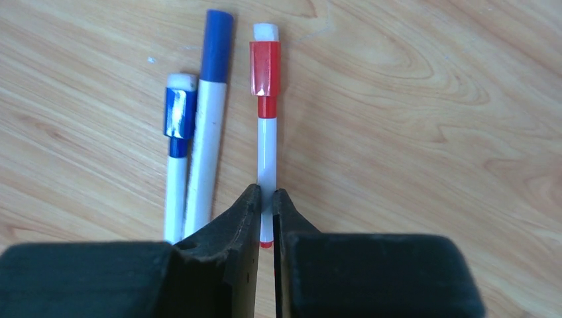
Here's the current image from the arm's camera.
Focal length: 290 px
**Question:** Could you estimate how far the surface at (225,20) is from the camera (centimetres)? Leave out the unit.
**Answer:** 12.3

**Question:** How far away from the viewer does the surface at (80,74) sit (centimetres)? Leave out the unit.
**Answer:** 13.9

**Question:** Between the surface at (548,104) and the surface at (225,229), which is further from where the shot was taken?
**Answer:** surface at (548,104)

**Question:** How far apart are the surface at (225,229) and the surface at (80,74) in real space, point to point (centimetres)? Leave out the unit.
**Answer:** 11.5

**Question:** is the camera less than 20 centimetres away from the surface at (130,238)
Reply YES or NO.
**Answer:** YES

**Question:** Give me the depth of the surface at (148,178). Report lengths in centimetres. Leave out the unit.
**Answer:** 15.3

